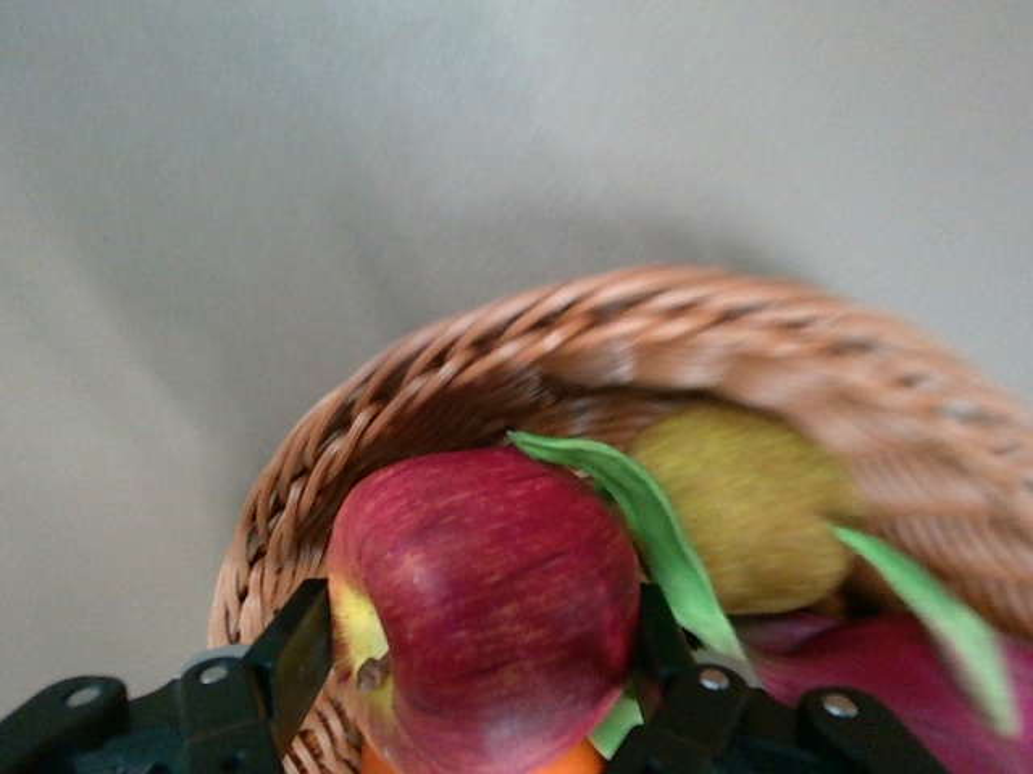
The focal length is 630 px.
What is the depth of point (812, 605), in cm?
16.8
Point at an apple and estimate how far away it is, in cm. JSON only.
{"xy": [481, 571], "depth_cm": 12.1}
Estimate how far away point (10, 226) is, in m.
0.219
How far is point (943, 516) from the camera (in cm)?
16.5
